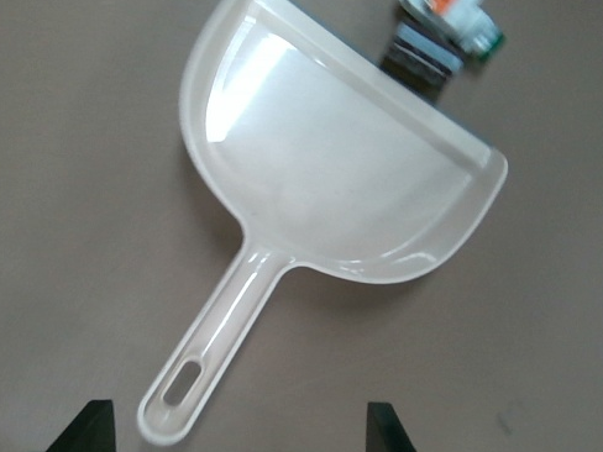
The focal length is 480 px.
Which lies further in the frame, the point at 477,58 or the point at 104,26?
the point at 477,58

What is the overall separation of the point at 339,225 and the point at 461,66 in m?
0.161

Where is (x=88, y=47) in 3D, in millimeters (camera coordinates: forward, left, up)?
(340, 153, 128)

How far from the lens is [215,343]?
0.263m

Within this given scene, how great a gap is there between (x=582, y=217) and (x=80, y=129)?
39.3 centimetres

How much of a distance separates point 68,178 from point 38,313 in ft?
0.319

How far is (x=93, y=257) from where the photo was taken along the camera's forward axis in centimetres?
32.9

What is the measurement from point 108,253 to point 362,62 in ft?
0.770

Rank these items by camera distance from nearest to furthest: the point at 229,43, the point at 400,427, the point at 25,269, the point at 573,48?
the point at 400,427
the point at 25,269
the point at 229,43
the point at 573,48

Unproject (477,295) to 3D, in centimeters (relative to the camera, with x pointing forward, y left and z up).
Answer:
(37.8, -13.6, -5.5)

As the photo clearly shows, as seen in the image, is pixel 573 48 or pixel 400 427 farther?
pixel 573 48

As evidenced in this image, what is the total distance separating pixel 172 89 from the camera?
1.143 feet

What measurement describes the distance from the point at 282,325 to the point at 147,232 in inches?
4.67

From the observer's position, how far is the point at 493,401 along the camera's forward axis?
0.374 metres

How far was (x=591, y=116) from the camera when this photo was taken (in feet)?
1.335

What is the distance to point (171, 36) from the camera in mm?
351

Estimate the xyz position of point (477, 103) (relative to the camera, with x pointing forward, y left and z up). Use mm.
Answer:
(390, -137, 96)

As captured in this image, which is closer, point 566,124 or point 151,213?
point 151,213

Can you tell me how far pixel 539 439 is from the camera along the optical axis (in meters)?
0.379

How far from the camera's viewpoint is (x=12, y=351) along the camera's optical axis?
0.315 metres

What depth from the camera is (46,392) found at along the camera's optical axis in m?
0.316

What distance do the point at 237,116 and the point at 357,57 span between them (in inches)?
4.01

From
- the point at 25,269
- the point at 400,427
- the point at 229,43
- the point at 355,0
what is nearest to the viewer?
the point at 400,427
